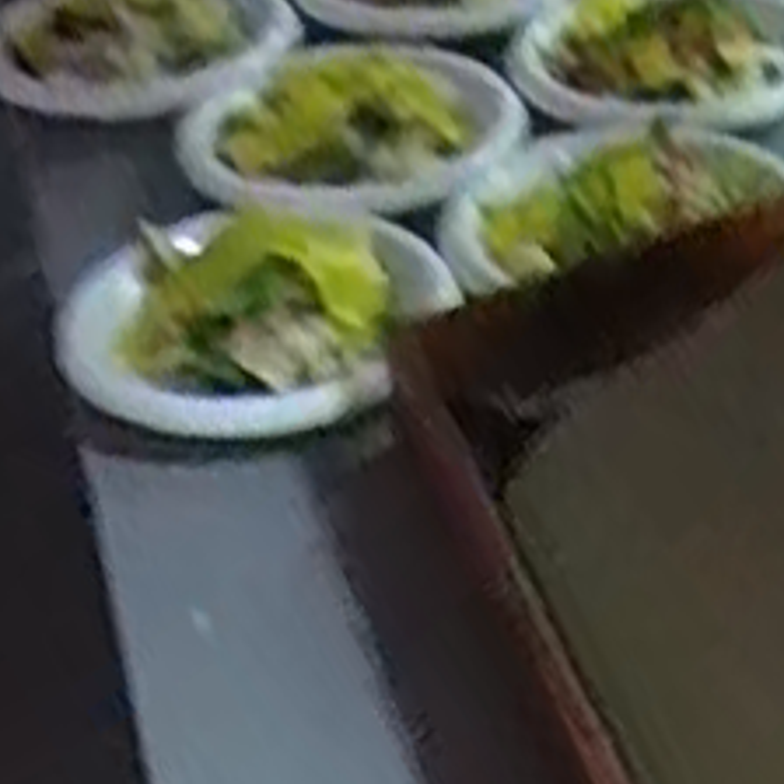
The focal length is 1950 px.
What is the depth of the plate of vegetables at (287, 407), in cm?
107.2
